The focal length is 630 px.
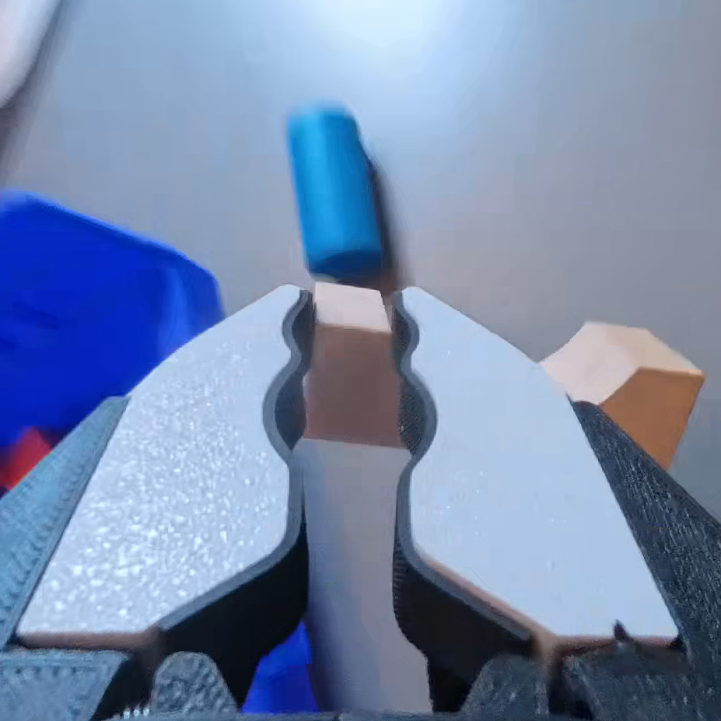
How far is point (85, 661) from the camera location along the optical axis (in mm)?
62

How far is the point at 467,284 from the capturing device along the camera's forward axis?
0.229 m

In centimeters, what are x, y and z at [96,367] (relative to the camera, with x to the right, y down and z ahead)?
(-11.3, 0.2, 26.8)

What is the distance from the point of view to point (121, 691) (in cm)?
6.2

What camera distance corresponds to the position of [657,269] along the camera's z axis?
20.2 cm

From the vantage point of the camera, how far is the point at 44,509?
0.251 ft

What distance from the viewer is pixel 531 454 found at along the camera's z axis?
0.086 m

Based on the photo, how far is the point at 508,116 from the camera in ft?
0.772

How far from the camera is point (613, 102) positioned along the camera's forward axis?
0.219m

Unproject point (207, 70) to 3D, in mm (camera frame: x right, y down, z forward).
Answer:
(-78, -148, 311)

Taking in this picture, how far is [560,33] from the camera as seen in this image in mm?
233
